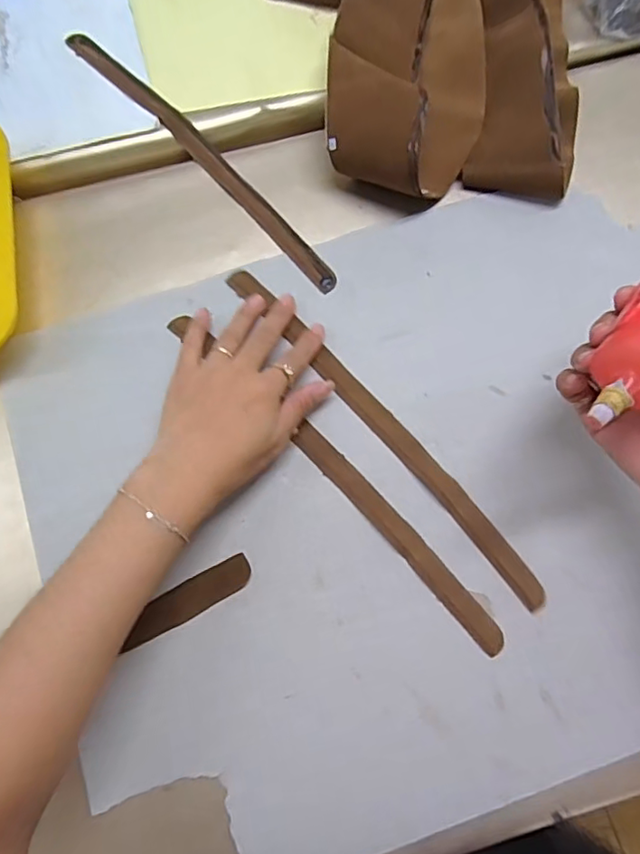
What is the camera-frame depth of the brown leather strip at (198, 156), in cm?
46.4
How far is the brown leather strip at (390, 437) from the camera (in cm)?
40.5
